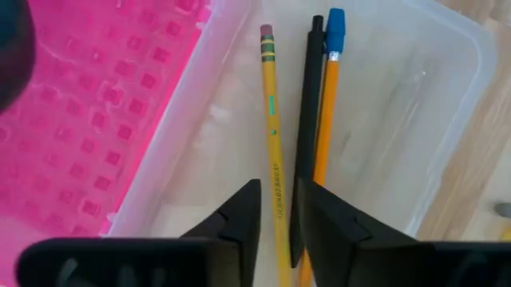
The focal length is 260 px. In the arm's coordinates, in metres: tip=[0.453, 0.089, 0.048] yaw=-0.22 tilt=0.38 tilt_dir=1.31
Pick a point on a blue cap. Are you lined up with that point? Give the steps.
Blue cap: at (335, 32)
Spot straight below the gripper: (275, 182)
Gap right in the image ≈ 0.034 m
Gap up in the image ≈ 0.083 m
Image right, in the arm's axes = (cos(yaw), sin(yaw)) = (cos(-0.22), sin(-0.22)) = (0.976, -0.218)
Image up, in the arm's axes = (-sin(yaw), cos(yaw)) = (0.218, 0.976)
Move = gap right · image right + gap up · image up = 0.034 · (0.976, -0.218) + 0.083 · (0.218, 0.976) = (0.051, 0.074) m
Target = tip + move = (0.453, 0.089) + (0.051, 0.074) = (0.504, 0.163) m
Distance to move = √(0.051² + 0.074²) = 0.090 m
Lined up (within 0.02 m)? 0.090 ≥ 0.02, so no
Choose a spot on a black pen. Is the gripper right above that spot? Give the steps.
Black pen: at (310, 104)
Spot straight below the gripper: (275, 182)
Gap right in the image ≈ 0.020 m
Gap up in the image ≈ 0.043 m
Image right, in the arm's axes = (cos(yaw), sin(yaw)) = (cos(-0.22), sin(-0.22)) = (0.976, -0.218)
Image up, in the arm's axes = (-sin(yaw), cos(yaw)) = (0.218, 0.976)
Move = gap right · image right + gap up · image up = 0.020 · (0.976, -0.218) + 0.043 · (0.218, 0.976) = (0.029, 0.038) m
Target = tip + move = (0.453, 0.089) + (0.029, 0.038) = (0.482, 0.127) m
Distance to move = √(0.029² + 0.038²) = 0.048 m
Lined up (within 0.02 m)? 0.048 ≥ 0.02, so no
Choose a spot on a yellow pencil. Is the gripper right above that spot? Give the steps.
Yellow pencil: at (271, 119)
Spot straight below the gripper: (275, 182)
Gap right in the image ≈ -0.003 m
Gap up in the image ≈ 0.034 m
Image right, in the arm's axes = (cos(yaw), sin(yaw)) = (cos(-0.22), sin(-0.22)) = (0.976, -0.218)
Image up, in the arm's axes = (-sin(yaw), cos(yaw)) = (0.218, 0.976)
Move = gap right · image right + gap up · image up = -0.003 · (0.976, -0.218) + 0.034 · (0.218, 0.976) = (0.004, 0.034) m
Target = tip + move = (0.453, 0.089) + (0.004, 0.034) = (0.457, 0.123) m
Distance to move = √(0.004² + 0.034²) = 0.034 m
Lined up (within 0.02 m)? 0.034 ≥ 0.02, so no
